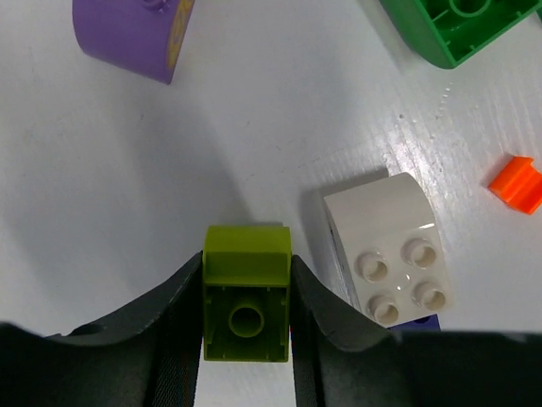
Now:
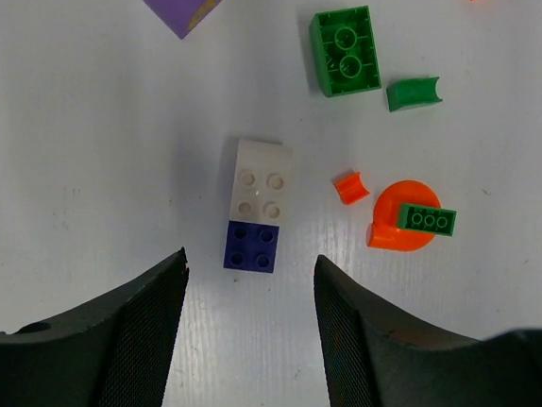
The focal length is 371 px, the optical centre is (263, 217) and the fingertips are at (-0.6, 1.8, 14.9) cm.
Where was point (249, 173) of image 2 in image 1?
[373, 260]
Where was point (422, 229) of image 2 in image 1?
out of view
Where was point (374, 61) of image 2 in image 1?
out of view
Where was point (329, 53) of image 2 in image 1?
out of view
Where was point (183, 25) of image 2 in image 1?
[161, 63]
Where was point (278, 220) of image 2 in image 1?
[445, 311]
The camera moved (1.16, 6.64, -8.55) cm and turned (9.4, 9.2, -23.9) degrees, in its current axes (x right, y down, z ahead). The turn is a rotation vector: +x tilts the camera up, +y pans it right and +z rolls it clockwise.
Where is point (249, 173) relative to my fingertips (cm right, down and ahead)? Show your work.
Match in image 1: (373, 260)
Lens distortion: small
With the camera's turn undone = (373, 260) rotated by (-9.4, -9.2, 23.9) degrees = (276, 349)
Disparity in y = 349 - 173 = 176 px
Pixels from centre = 349 - 217 = 132 px
Depth = (focal length * move down - pixels from centre * move ahead) / disparity = (371 * 6.64 - 132 * (-8.55)) / 176 = (2463.44 - (-1128.6)) / 176 = 3592.04 / 176 = 20.4 cm
Right of the camera = (x - centre x) * depth / focal length = (249 - 263) * 20.4 / 371 = -0.8 cm
Down from the camera = (y - centre y) * depth / focal length = (173 - 217) * 20.4 / 371 = -2.4 cm
From the fingertips = (right, down, depth) - fingertips = (-0.8, -2.4, 20.4) - (-0.6, 1.8, 14.9) = (-0.2, -4.2, 5.5) cm
Is that point where the fingertips would close? no
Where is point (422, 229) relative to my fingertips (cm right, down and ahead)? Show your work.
Match in image 1: out of view, so can't triangulate
Depth by eye ≈ 22.0 cm
Right of the camera = (x - centre x) * depth / focal length = (422 - 263) * 22.0 / 371 = 9.4 cm
Down from the camera = (y - centre y) * depth / focal length = (229 - 217) * 22.0 / 371 = 0.7 cm
From the fingertips = (right, down, depth) - fingertips = (9.4, 0.7, 22.0) - (-0.6, 1.8, 14.9) = (10.0, -1.1, 7.1) cm
Is that point where the fingertips would close? no
